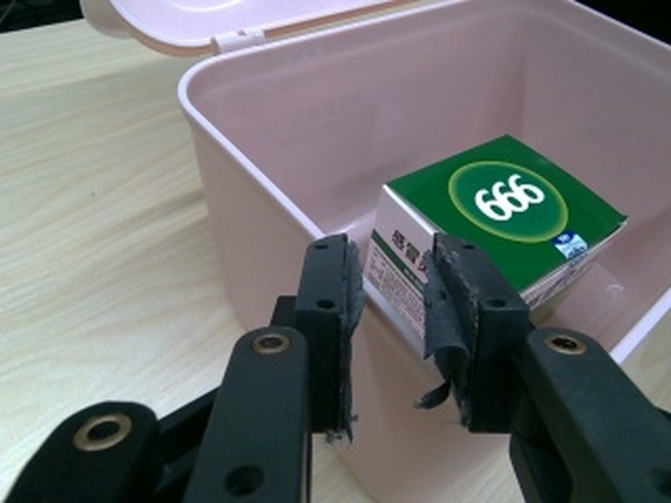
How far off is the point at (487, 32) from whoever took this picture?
about 0.253 m
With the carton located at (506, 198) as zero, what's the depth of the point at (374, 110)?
about 0.033 m
